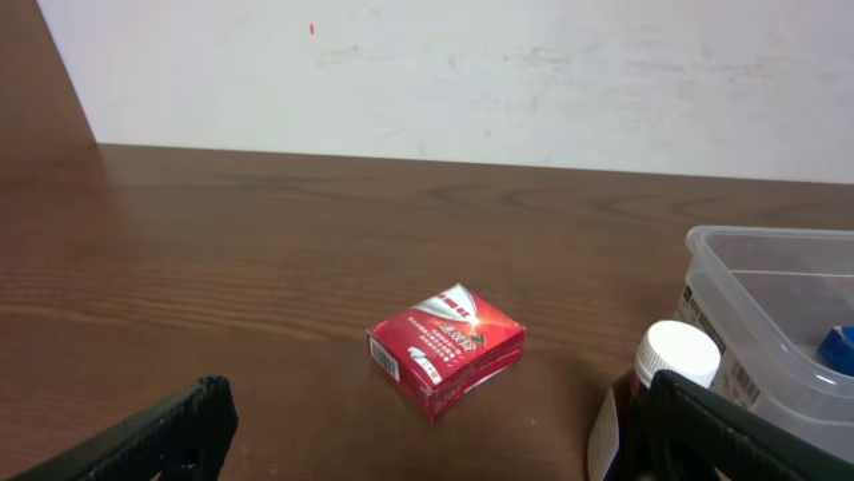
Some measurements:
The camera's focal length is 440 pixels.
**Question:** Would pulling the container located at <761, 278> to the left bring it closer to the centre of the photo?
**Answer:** yes

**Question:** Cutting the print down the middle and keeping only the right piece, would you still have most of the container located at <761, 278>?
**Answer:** yes

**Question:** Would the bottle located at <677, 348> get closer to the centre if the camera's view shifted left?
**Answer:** no

